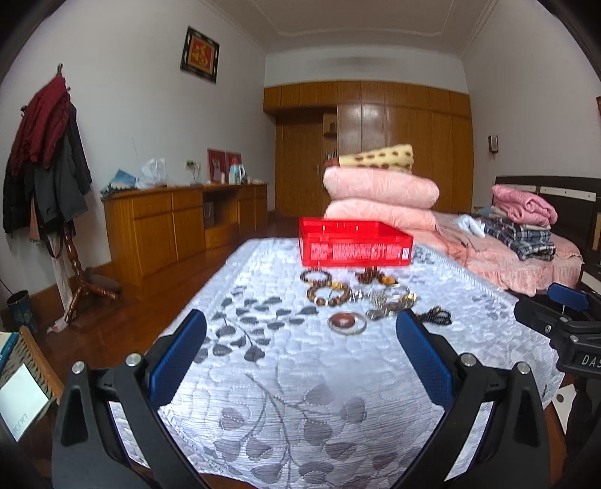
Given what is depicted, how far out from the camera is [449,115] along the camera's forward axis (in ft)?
9.160

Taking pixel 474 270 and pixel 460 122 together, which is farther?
pixel 460 122

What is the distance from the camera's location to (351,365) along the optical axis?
0.669ft

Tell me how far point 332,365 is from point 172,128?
101.07 inches

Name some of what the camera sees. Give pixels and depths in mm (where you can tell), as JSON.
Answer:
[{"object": "white quilted cloth", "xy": [286, 376], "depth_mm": 189}, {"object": "clear bangle", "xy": [346, 322]}, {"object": "dark bead string", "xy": [436, 315]}, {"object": "red plastic box", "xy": [355, 243], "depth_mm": 464}]

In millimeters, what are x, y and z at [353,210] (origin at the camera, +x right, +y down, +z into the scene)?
(279, -198, 1232)

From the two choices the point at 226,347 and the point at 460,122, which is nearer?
the point at 226,347

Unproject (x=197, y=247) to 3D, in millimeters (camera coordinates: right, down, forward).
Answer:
(-943, 4, 1921)

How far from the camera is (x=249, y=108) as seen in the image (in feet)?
10.701

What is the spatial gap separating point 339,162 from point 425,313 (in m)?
1.150

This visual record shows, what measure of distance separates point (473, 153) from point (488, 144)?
0.731 meters

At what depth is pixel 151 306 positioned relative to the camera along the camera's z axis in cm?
114.2

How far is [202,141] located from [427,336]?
293.5 cm

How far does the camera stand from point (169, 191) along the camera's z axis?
5.032 ft

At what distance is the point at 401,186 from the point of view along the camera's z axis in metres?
1.130

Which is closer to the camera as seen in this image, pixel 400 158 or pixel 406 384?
pixel 406 384

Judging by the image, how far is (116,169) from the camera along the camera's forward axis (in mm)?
1369

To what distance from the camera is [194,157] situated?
231.0cm
